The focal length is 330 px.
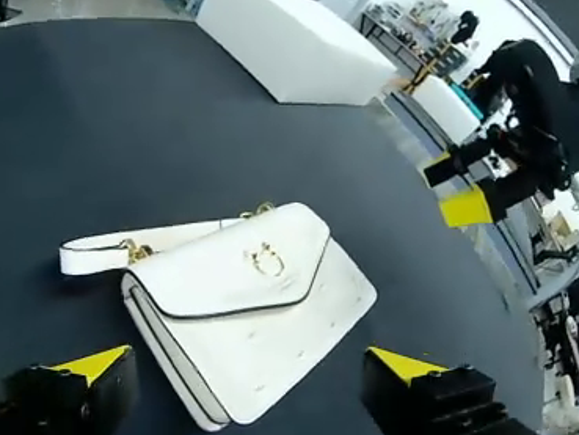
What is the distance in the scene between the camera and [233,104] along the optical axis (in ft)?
1.672

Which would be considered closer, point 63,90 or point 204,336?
point 204,336

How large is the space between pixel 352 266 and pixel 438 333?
0.815ft

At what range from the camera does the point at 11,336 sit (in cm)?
16.6

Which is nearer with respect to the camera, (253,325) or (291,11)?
(253,325)

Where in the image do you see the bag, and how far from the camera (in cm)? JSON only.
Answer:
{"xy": [247, 305], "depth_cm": 23.3}

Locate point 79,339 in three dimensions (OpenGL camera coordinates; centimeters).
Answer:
(-15.4, -9.0, -19.8)

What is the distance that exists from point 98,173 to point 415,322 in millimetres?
449

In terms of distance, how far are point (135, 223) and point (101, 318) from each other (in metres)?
0.100

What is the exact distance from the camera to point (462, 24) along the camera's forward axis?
14.063ft

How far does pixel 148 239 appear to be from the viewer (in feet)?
0.858

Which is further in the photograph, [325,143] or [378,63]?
[378,63]

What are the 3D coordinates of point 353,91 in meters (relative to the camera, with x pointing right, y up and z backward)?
(0.154, 0.290, -0.724)

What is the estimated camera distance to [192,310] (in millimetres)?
208

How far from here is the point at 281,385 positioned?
21.3cm

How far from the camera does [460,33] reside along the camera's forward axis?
14.334ft

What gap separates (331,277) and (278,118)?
341 millimetres

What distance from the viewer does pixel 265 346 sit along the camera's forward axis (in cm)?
22.5
